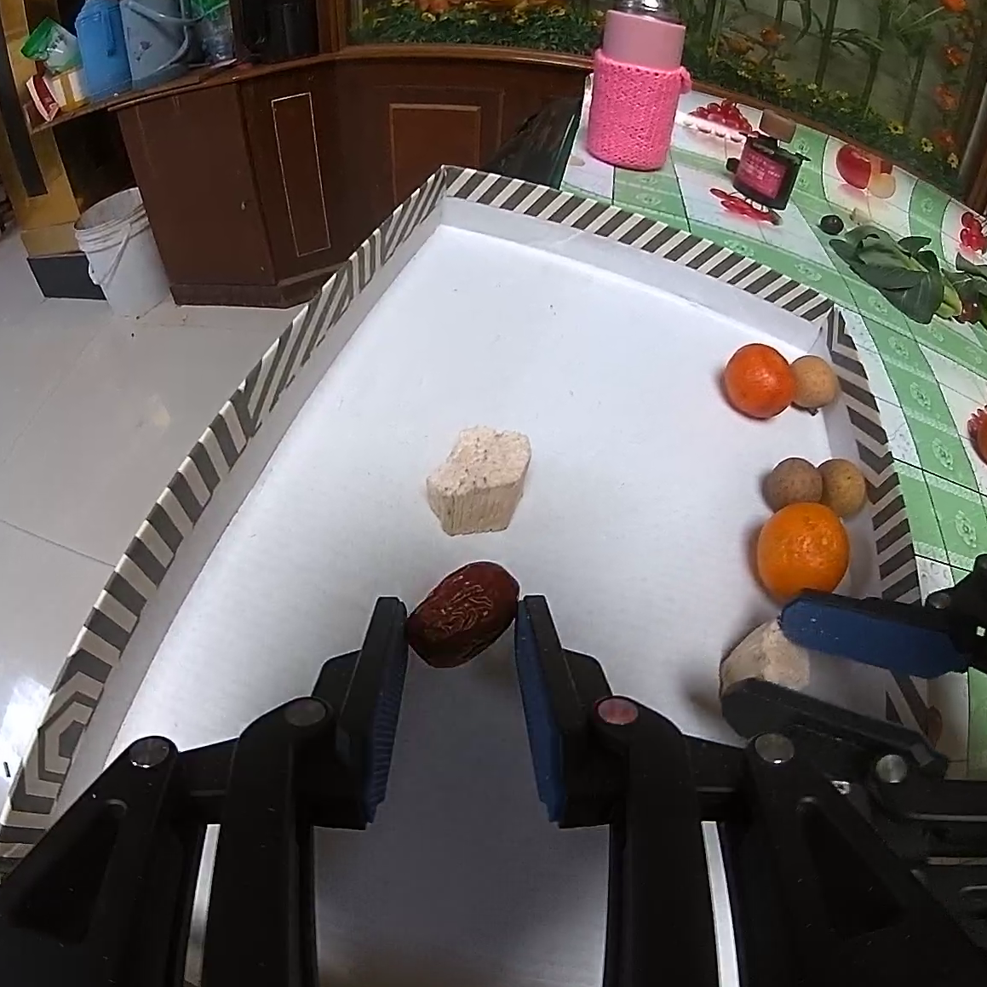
Question: If the photo were rotated 180 degrees, would the dark red wrinkled fruit @ (473, 605) be to the right or left of the pink knitted jar?
[1] right
[2] left
Answer: [1] right

Question: If you cut out the pink knitted jar and the dark red wrinkled fruit @ (473, 605) and pasted them in a row reversing their left-to-right order, which would be leftmost, the pink knitted jar or the dark red wrinkled fruit @ (473, 605)?
[1] the dark red wrinkled fruit
[2] the pink knitted jar
Answer: [2] the pink knitted jar

Question: Which would take more copies to span the length of a table: the dark red wrinkled fruit @ (473, 605) or the pink knitted jar?
[1] the dark red wrinkled fruit
[2] the pink knitted jar
Answer: [1] the dark red wrinkled fruit

Question: If a depth cutoff kept only the closer of the dark red wrinkled fruit @ (473, 605) and the pink knitted jar, would the dark red wrinkled fruit @ (473, 605) be kept?
[1] no
[2] yes
Answer: [2] yes

Question: If an editor dragged the two together until they overlapped, respecting occlusion by depth, which of the dark red wrinkled fruit @ (473, 605) or the pink knitted jar would stay fully visible?
[1] the dark red wrinkled fruit
[2] the pink knitted jar
Answer: [1] the dark red wrinkled fruit

Question: Placing ten identical items end to end, which would make the longer row: ten of the dark red wrinkled fruit @ (473, 605) or the pink knitted jar?
[1] the pink knitted jar
[2] the dark red wrinkled fruit
Answer: [1] the pink knitted jar

